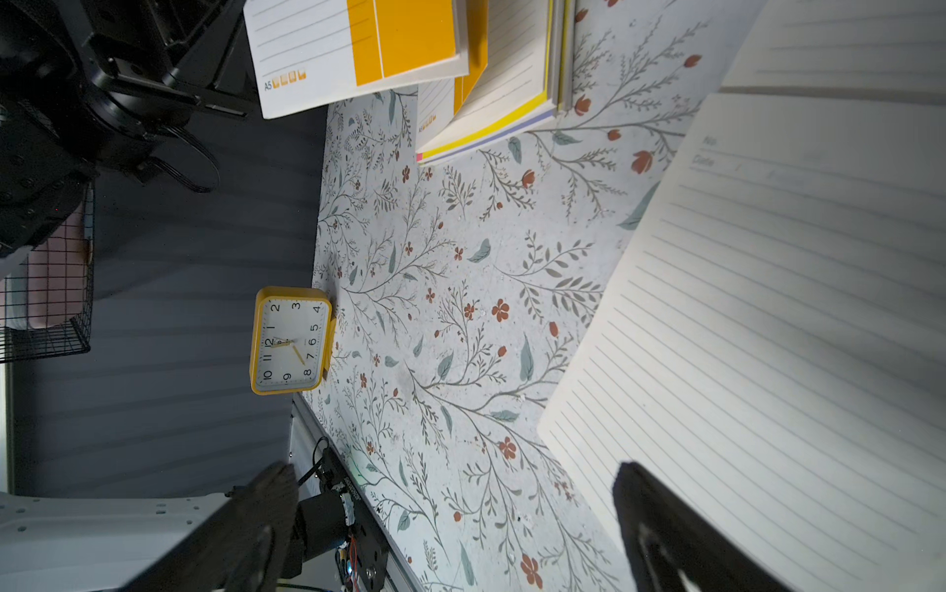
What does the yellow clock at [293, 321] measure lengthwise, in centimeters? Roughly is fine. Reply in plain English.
Physically, the yellow clock at [293, 321] is about 15 cm in length.
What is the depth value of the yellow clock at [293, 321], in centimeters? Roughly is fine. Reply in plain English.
Along the camera's viewing axis, the yellow clock at [293, 321] is 49 cm out.
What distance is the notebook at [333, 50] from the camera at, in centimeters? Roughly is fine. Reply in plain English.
Measured from the camera, the notebook at [333, 50] is 18 cm away.
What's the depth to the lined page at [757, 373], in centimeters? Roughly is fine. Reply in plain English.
The camera is separated from the lined page at [757, 373] by 15 cm.
